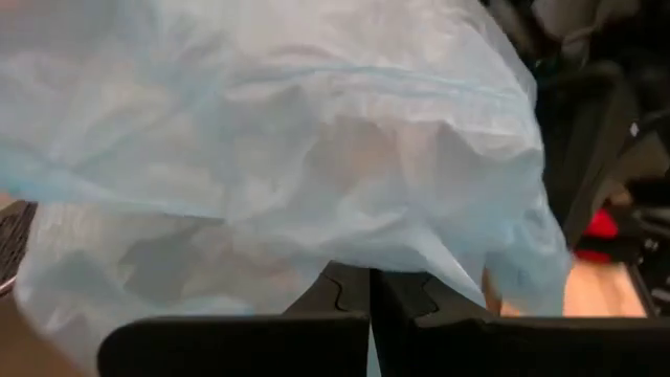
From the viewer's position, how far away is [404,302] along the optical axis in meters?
0.064

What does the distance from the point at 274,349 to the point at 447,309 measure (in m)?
0.037

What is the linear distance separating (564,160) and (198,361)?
136 mm

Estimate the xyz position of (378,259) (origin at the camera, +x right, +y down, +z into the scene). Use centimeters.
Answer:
(1.0, 1.6, 8.1)

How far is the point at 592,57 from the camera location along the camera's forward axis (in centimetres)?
12.9

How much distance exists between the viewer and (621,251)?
1.828 ft

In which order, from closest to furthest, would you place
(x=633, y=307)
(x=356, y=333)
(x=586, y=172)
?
(x=356, y=333) < (x=586, y=172) < (x=633, y=307)

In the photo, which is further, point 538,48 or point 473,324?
point 538,48

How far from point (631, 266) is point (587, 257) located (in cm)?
8.2

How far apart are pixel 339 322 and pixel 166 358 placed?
18 millimetres

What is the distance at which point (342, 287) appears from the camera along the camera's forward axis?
0.224 ft

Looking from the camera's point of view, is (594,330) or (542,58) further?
(542,58)

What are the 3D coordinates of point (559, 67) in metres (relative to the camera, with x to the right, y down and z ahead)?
(0.086, -0.048, 0.130)

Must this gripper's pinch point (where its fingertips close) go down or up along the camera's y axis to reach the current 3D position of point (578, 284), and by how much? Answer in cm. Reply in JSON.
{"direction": "down", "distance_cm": 12.3}

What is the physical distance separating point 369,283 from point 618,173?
130 mm

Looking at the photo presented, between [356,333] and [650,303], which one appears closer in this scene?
[356,333]

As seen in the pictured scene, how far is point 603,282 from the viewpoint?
21.00 inches

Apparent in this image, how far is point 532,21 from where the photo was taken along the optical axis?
0.128 m

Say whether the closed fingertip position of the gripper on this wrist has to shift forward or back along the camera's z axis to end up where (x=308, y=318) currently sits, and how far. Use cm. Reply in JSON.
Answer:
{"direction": "back", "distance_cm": 7.4}

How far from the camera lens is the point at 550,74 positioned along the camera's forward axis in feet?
0.430

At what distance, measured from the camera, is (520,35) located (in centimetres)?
12.9

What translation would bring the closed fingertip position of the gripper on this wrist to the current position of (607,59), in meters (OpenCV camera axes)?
(0.094, -0.070, 0.020)

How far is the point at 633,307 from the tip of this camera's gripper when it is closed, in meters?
0.607

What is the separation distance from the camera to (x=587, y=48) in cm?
13.0

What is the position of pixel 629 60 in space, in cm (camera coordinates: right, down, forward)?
(11.3, -5.1, 13.0)

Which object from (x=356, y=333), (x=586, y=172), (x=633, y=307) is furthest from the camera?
(x=633, y=307)
